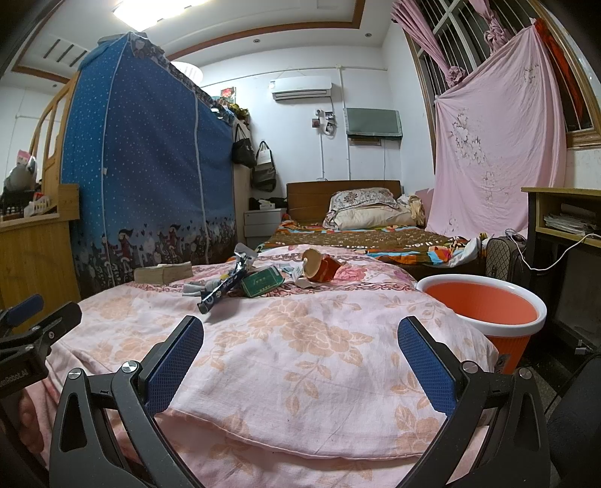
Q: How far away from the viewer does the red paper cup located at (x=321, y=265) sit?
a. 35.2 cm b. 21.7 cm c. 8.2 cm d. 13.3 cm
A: a.
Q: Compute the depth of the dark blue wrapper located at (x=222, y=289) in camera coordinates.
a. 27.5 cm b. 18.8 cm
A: a.
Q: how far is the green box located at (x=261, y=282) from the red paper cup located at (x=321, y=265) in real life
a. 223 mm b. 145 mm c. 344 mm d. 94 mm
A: d.
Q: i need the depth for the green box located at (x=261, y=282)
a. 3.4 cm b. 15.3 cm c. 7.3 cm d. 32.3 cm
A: d.
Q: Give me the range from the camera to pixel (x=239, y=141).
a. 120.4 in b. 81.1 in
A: b.
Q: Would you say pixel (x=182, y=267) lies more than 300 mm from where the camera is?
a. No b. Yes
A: b.
